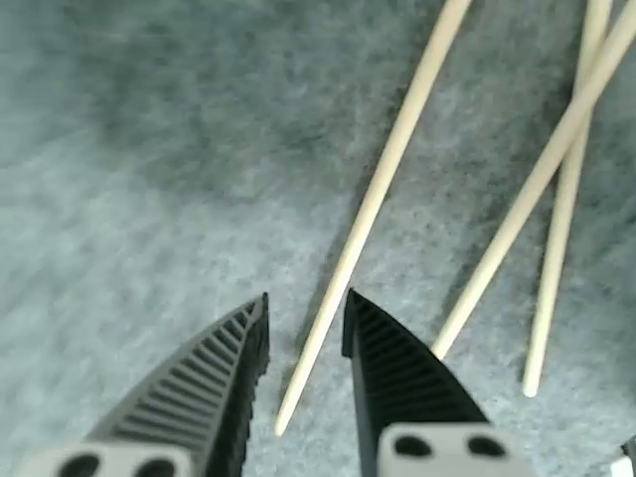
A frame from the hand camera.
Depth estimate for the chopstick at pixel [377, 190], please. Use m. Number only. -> 0.143
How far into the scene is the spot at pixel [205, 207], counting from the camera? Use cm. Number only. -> 14.4
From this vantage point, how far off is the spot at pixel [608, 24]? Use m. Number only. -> 0.122
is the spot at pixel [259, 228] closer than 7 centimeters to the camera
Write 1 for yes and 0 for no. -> 0
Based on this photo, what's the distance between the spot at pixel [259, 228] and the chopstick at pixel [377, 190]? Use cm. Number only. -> 4.0
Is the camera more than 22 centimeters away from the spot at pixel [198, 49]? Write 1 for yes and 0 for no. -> 0
